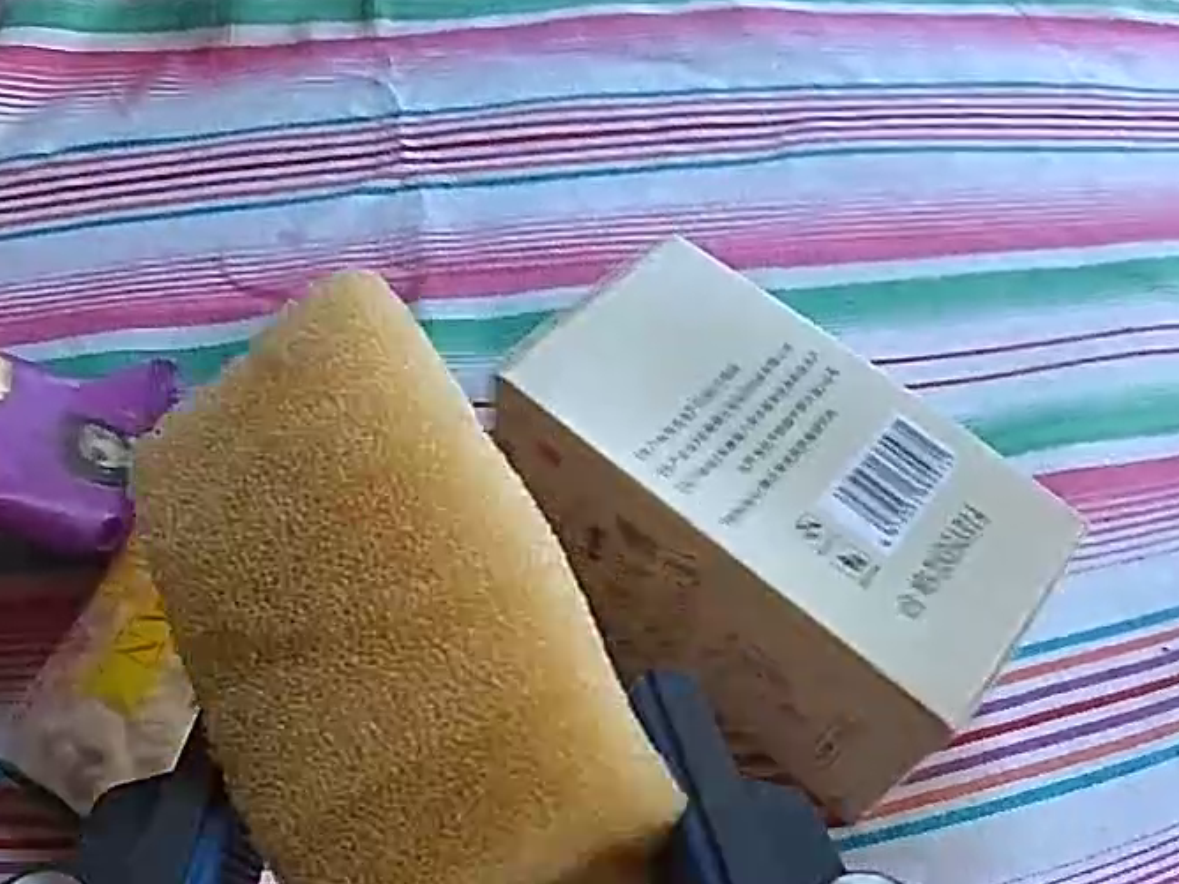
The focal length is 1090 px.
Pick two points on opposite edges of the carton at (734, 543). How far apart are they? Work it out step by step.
True size ~ 7.0 cm
Edges: (646, 668), (865, 360)
Apparent size = sqrt((865 - 646)**2 + (668 - 360)**2) = 378 px
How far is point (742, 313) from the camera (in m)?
0.192
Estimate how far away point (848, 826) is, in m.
0.182
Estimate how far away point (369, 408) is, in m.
0.101
